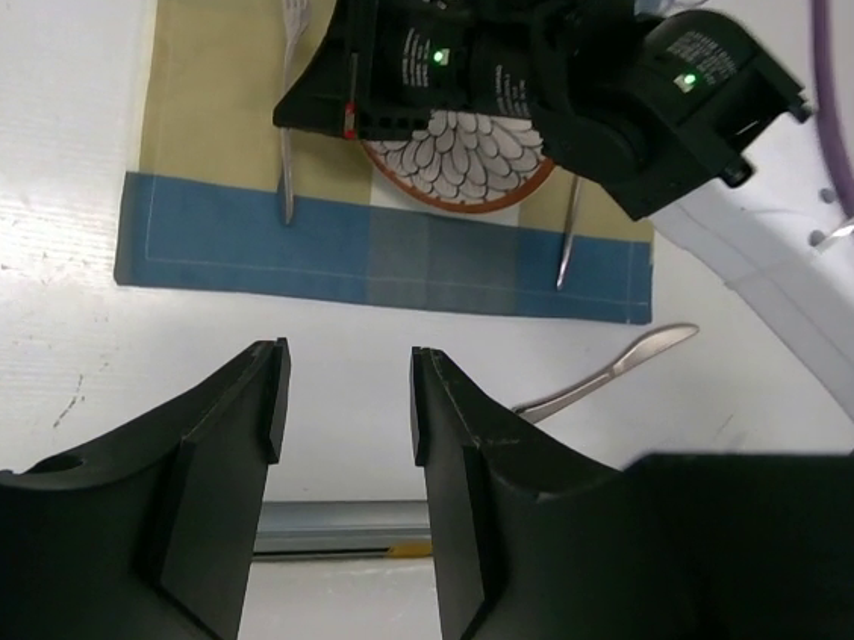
Measured at the fingertips, my distance to the placemat at <203, 226> is 32.2 cm.
The patterned plate at <471, 164> is located 38.6 cm from the end effector's fingertips.
